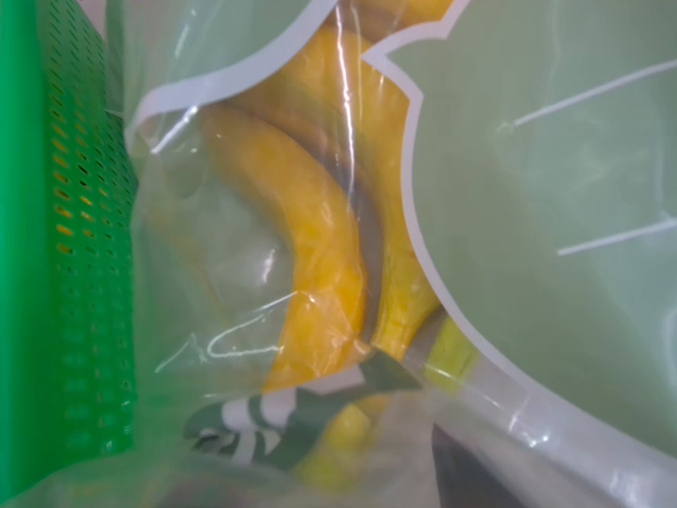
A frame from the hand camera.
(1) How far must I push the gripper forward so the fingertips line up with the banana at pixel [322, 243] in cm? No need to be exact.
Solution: 4 cm
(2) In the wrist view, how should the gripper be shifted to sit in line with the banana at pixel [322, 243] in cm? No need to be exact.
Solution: Left 1 cm; up 3 cm
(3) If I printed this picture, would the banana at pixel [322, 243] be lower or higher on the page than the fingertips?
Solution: Higher
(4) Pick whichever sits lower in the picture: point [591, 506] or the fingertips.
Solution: Point [591, 506]
